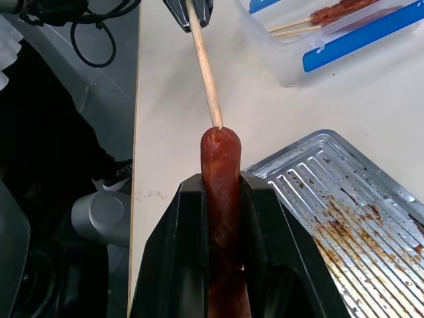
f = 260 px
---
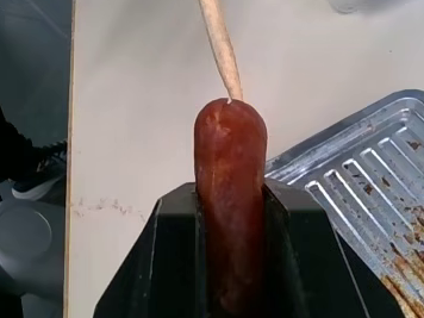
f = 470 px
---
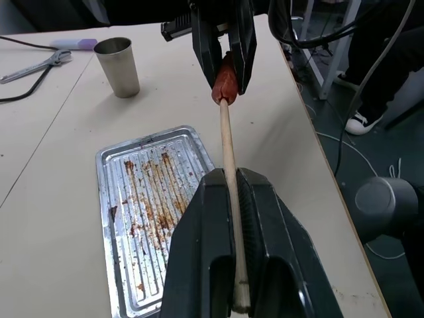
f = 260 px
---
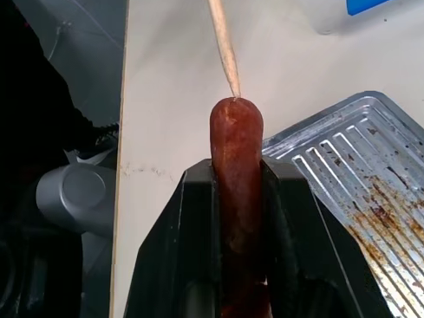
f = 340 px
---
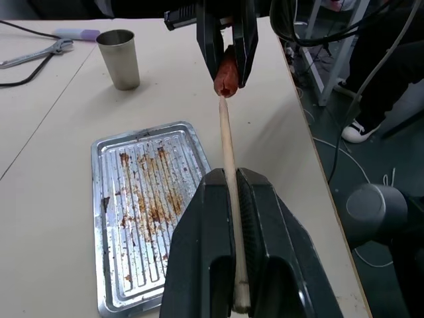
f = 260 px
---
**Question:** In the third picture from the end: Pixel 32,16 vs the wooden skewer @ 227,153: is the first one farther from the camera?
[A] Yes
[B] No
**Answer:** A

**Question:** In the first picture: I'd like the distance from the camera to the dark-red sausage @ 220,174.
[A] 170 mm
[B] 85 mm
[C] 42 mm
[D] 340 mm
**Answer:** B

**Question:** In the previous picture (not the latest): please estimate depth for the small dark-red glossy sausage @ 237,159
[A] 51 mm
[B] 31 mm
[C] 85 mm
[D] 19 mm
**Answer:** C

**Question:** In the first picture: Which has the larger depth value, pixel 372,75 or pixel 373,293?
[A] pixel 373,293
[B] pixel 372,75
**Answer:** B

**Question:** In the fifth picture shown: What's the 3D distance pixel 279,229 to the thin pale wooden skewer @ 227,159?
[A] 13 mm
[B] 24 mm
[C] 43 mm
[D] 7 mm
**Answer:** C

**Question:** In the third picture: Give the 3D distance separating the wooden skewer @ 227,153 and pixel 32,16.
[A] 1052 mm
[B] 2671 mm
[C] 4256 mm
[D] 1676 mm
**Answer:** A

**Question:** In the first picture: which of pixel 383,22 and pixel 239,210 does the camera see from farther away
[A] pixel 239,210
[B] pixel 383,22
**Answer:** B

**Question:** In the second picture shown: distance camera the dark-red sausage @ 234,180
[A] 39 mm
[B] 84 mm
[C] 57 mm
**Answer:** B

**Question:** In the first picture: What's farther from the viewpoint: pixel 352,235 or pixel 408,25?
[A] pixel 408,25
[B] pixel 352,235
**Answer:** A

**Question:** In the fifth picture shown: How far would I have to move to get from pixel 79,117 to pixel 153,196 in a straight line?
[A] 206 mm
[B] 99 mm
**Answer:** A

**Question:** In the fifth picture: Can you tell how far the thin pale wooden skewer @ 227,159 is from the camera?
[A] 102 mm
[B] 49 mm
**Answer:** A

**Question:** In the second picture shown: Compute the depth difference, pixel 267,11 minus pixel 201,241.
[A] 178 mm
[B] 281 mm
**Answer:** B

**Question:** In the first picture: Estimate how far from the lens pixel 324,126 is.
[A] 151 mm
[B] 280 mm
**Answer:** B

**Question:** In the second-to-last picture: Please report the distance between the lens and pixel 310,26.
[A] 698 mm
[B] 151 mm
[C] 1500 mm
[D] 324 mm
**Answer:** D

